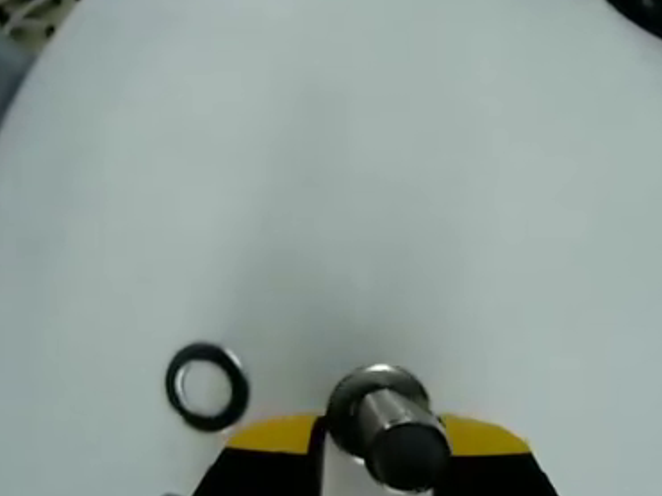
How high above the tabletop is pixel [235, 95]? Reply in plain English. Its height is 0.00 meters.
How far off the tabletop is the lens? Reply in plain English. The camera is at 0.14 meters.
